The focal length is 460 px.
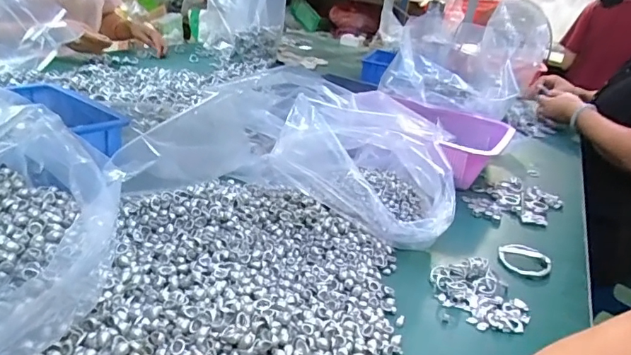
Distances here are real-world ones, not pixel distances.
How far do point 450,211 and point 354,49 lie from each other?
1324mm

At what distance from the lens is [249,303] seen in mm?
403

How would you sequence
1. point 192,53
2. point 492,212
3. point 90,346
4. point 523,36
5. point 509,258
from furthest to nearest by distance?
point 192,53
point 523,36
point 492,212
point 509,258
point 90,346

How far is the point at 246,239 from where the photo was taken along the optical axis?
0.494m

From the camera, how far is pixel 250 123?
712 millimetres

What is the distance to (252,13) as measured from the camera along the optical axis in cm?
138.1

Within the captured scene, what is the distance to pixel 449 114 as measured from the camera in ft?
2.821

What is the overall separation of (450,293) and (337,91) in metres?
0.401

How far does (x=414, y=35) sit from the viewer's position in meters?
1.429

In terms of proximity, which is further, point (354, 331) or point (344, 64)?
point (344, 64)

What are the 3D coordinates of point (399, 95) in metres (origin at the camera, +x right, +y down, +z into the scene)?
(0.165, -0.163, 0.907)

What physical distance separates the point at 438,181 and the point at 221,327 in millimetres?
331

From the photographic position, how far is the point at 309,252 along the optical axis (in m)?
0.513

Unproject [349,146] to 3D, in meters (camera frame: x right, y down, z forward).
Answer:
(0.045, -0.042, 0.608)

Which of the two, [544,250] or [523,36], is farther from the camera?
[523,36]

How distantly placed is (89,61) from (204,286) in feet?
3.003

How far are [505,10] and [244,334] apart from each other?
1.174 metres

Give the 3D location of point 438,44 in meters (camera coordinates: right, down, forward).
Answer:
(0.377, -0.405, 1.403)

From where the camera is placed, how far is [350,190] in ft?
1.884

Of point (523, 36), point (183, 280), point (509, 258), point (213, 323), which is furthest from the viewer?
point (523, 36)

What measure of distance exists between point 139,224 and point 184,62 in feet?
3.026

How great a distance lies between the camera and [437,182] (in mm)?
580

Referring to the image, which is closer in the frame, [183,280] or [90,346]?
[90,346]
